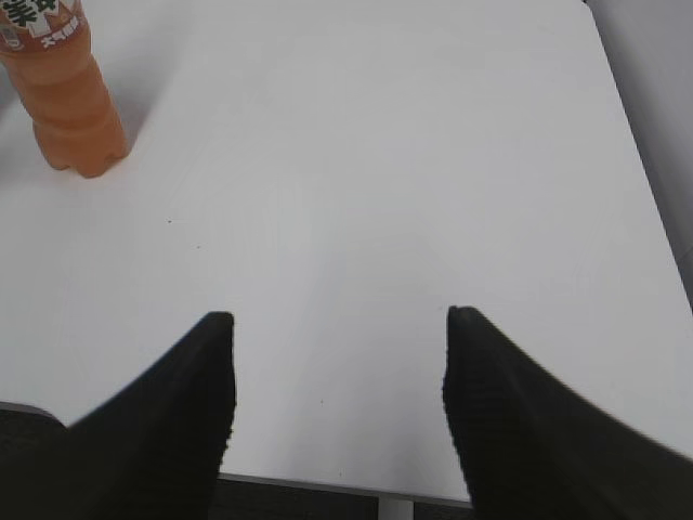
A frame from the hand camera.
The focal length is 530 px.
offset fingertips→the bottle, gripper frame, all three axes The three-part move needed to put the fingertips on the bottle is 181 mm to the left, 39 mm up and 258 mm forward.
